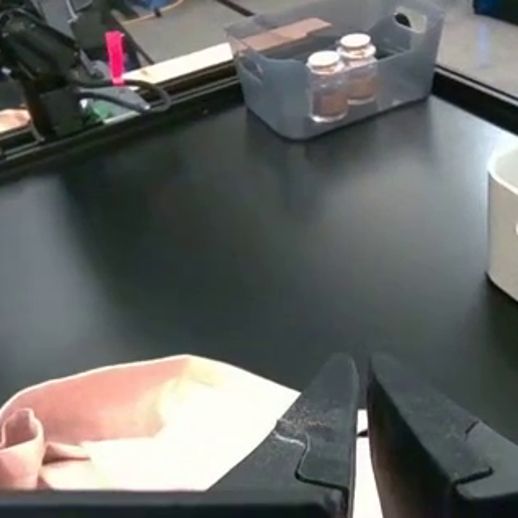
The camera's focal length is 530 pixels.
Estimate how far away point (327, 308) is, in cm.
35.3
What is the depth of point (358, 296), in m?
0.36
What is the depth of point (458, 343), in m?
0.32
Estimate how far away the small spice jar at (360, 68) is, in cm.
51.4
